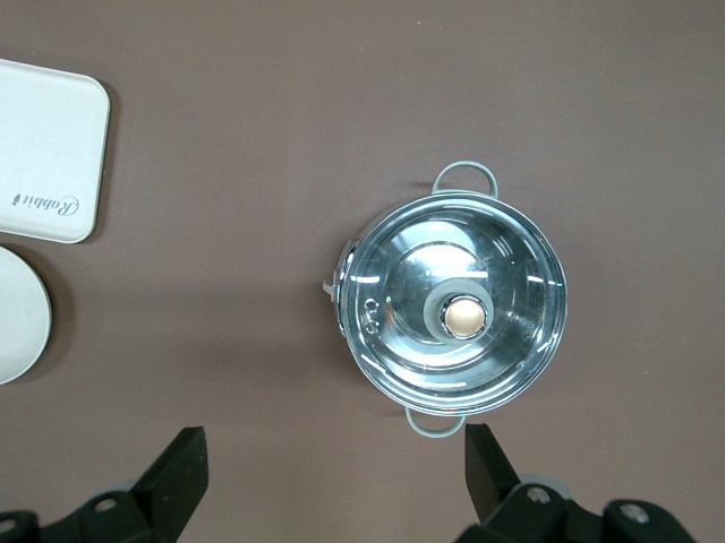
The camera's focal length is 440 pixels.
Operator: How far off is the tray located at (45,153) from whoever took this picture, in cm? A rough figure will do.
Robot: 58
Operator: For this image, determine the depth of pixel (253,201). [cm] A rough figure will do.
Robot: 58
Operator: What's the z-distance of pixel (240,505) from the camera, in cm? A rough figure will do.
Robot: 62
